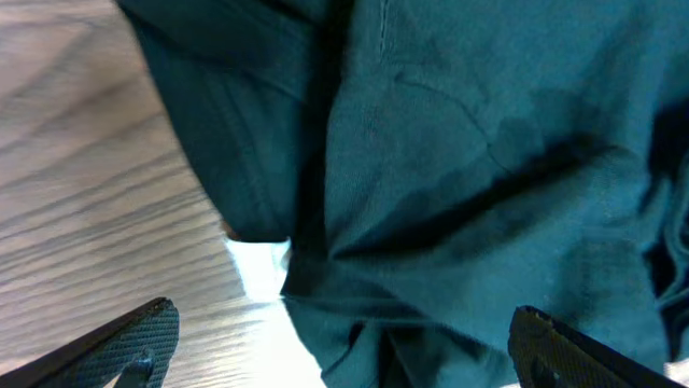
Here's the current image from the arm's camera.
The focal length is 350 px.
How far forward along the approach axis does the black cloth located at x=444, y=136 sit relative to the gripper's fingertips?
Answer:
6.7 cm
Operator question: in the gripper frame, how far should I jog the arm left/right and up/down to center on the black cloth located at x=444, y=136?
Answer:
right 4.0 cm, then up 3.1 cm
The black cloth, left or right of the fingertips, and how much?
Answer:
right 4.0 cm
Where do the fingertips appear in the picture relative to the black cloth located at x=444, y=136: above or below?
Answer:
below
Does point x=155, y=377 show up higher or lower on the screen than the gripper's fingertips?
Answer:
lower
